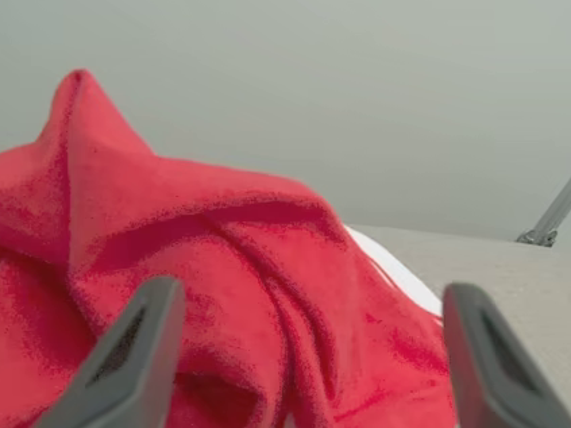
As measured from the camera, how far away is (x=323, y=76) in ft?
2.39

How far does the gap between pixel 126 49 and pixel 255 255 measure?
50.9cm

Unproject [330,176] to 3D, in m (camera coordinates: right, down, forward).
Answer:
(0.055, -0.046, 0.826)

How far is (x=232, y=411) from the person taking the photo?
0.442 feet

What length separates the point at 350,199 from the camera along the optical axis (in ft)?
2.87

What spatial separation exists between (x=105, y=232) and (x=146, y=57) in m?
0.52

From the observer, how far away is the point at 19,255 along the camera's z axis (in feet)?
0.49

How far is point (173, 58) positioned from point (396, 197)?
0.42 meters

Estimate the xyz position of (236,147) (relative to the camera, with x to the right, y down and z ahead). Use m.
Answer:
(-0.053, -0.071, 0.728)

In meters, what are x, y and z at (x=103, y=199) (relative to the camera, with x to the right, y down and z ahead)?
(-0.036, -0.003, 0.132)

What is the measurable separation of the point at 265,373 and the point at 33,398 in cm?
4.6

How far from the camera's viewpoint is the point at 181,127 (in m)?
0.68

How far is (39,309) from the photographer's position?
14.5 cm

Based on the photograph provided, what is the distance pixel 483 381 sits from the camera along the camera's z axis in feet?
0.26

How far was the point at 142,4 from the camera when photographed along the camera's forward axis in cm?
58.4

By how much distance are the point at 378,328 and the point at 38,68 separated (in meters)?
0.50

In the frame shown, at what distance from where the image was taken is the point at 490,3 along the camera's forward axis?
787mm
